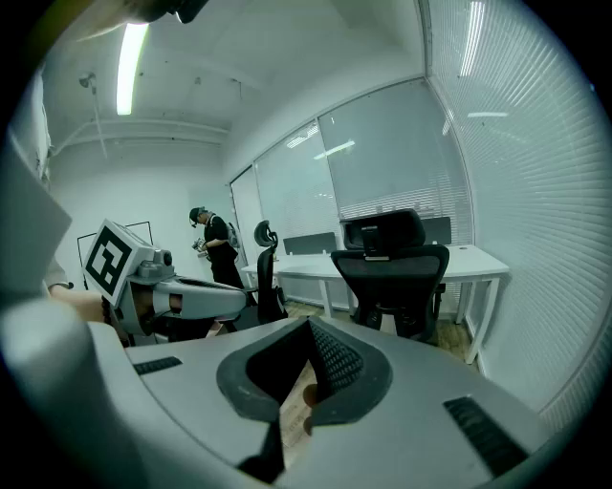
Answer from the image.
the point at (228, 119) distance from lens ... 2.31 m
the point at (269, 215) depth value ... 2.17 m
more distant of the point at (278, 174) / the point at (371, 209) ... The point at (278, 174)
